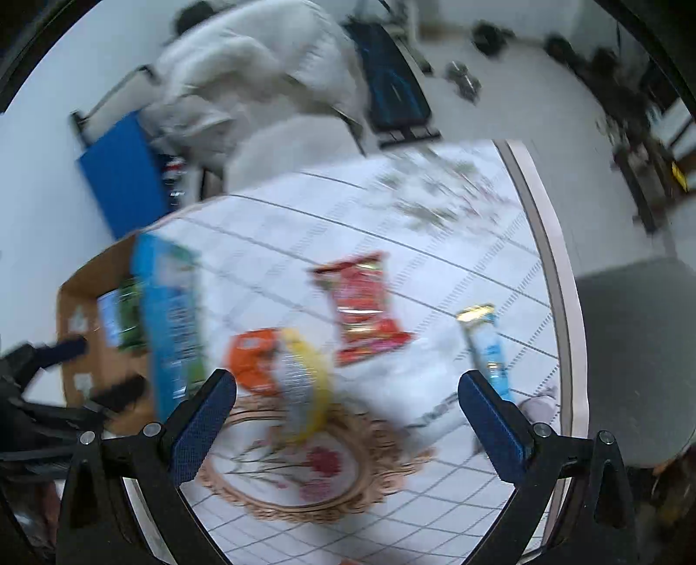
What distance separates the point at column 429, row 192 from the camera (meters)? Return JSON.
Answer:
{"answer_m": 0.315}
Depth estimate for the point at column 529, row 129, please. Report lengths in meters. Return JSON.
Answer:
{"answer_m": 1.002}
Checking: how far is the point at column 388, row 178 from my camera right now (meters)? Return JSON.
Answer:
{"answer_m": 0.325}
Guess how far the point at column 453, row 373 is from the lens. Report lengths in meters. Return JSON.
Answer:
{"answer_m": 0.286}
